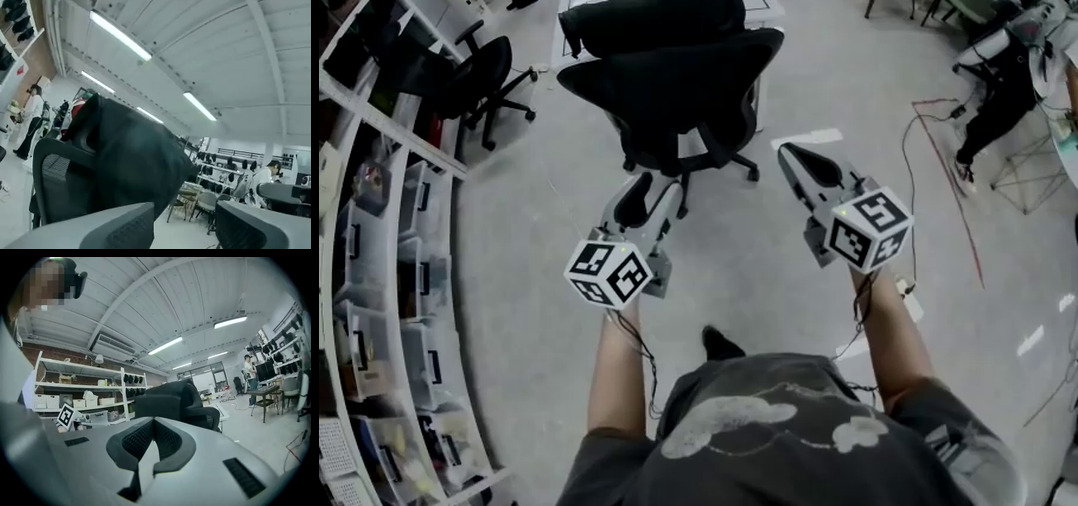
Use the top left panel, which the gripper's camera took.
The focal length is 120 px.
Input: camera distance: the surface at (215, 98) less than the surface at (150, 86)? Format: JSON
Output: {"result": true}
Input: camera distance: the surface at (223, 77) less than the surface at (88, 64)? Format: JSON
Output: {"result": true}
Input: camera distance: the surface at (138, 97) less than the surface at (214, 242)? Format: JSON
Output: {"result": false}
